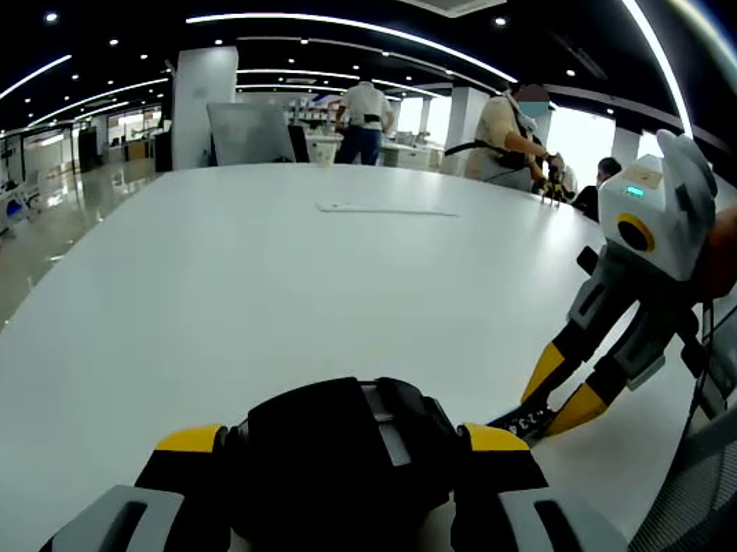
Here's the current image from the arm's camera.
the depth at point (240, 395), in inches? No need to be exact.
7 inches
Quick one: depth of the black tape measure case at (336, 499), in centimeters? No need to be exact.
6 centimeters
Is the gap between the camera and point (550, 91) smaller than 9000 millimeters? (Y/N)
Y
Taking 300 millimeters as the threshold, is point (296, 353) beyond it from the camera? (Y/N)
N
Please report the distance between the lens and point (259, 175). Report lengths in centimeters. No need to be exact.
78 centimeters
